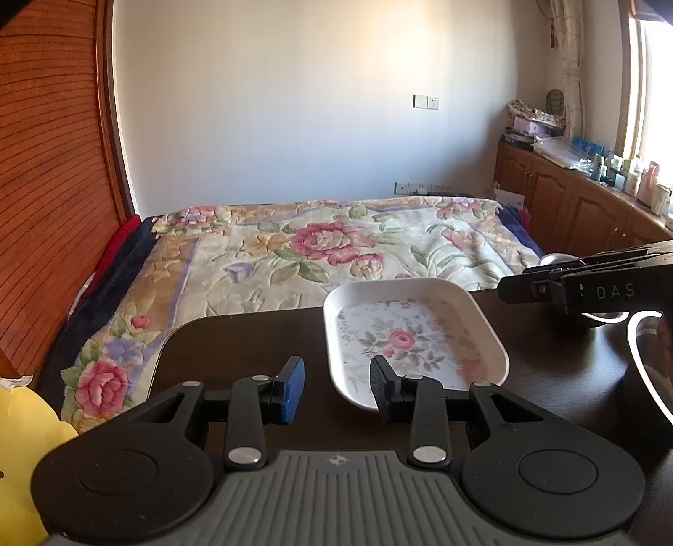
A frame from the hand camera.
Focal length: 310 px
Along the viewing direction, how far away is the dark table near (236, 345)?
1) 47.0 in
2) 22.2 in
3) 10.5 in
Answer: 3
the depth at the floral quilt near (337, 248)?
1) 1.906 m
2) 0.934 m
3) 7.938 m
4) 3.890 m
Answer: 2
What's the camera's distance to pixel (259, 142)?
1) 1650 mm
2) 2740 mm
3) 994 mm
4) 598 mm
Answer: 1
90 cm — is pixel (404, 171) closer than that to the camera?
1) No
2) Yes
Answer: 1
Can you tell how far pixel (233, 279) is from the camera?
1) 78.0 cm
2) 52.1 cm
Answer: 1
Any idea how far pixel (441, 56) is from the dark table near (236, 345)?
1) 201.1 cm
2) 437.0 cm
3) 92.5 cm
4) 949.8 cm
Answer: 1
